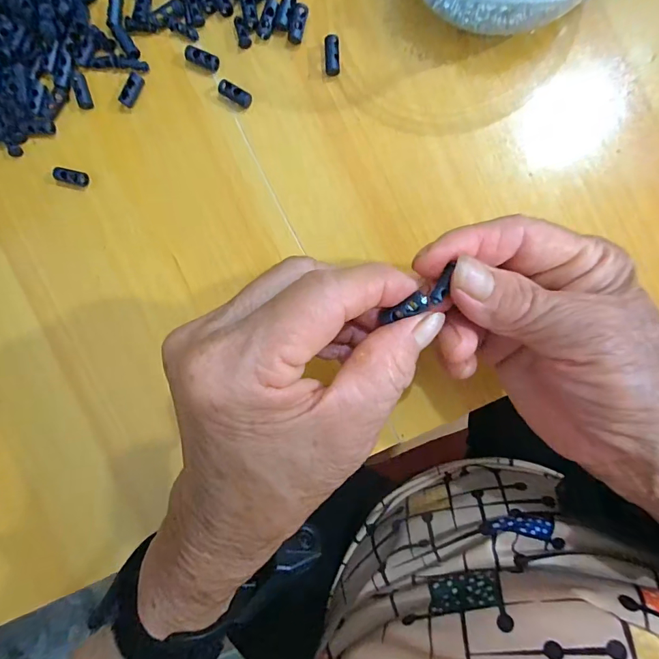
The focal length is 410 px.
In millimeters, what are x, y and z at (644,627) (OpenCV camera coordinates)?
(139, 131, 182)

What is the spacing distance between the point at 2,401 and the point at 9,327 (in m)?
0.047

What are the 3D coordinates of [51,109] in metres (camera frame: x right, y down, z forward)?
(-0.163, -0.130, 0.236)

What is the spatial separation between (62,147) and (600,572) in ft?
1.282

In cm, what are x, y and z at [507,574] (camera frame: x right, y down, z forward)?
(9.6, 13.1, 22.1)

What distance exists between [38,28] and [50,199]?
0.092 metres

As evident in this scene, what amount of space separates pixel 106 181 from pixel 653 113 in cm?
30.6

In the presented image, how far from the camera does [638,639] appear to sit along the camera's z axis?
0.581 ft

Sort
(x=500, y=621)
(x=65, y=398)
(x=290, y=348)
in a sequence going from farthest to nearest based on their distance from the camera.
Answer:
(x=65, y=398) > (x=500, y=621) > (x=290, y=348)

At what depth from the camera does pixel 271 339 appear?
121 millimetres

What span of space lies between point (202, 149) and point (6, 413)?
0.204 m

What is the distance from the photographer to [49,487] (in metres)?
0.262

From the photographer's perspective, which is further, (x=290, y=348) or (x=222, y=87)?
(x=222, y=87)

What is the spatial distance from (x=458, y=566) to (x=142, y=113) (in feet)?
1.058

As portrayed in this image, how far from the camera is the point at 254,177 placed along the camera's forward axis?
0.758ft

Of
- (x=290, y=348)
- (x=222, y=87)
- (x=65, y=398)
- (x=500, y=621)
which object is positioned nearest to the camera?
(x=290, y=348)

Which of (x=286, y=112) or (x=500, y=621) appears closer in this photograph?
(x=500, y=621)

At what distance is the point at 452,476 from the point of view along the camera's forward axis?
30.6 centimetres

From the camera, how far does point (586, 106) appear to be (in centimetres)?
21.0

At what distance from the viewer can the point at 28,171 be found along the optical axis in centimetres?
24.5

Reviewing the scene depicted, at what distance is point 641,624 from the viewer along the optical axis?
0.183 m

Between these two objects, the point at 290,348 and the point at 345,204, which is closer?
the point at 290,348

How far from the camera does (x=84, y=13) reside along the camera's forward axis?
0.226m
